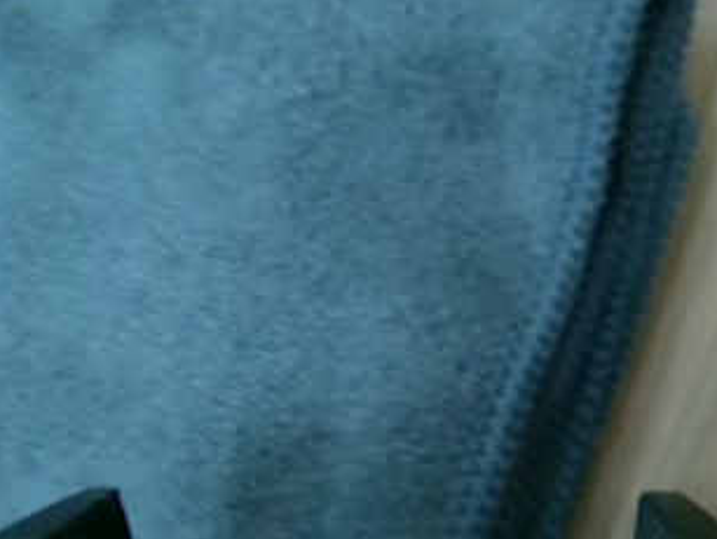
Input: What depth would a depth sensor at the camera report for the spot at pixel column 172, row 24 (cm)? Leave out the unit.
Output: 18.5
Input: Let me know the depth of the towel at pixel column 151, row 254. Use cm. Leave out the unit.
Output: 17.5
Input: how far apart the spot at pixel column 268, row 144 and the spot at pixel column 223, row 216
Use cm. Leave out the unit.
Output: 1.5
